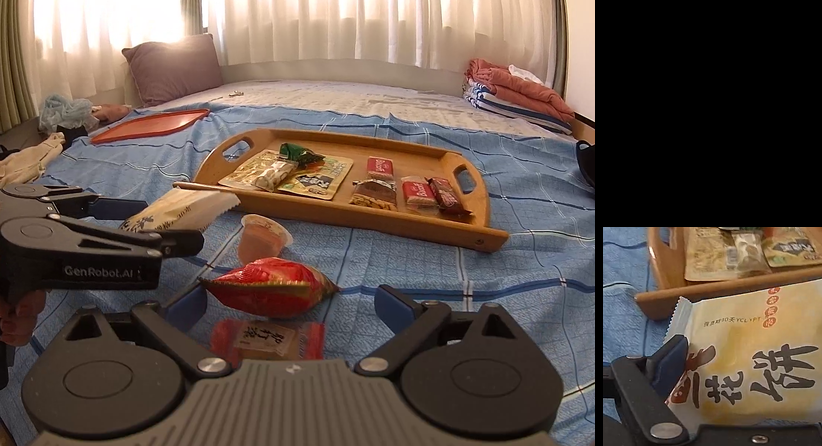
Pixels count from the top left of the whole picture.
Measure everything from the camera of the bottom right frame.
From the viewpoint of this shot, is pixel (695, 320) under 70 mm away? Answer: No.
From the viewpoint of this shot, is the cream pastry packet at (761, 345) under 80 mm away? Answer: No.
From the viewpoint of this shot, is pixel (659, 322) under 500 mm away? Answer: Yes.
